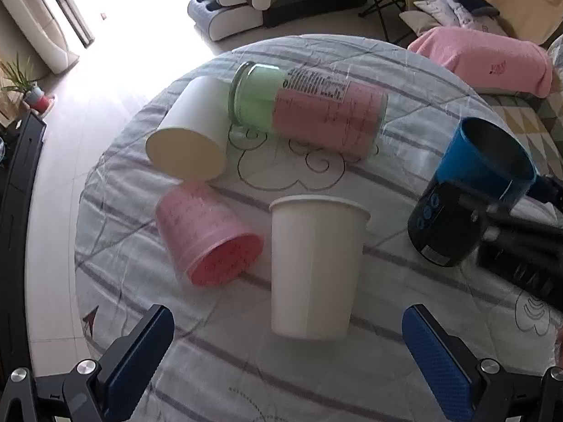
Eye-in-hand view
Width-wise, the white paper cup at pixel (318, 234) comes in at 5.8 centimeters.
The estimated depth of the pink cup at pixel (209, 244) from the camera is 17.0 centimeters.
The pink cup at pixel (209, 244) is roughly 5.4 centimeters across.
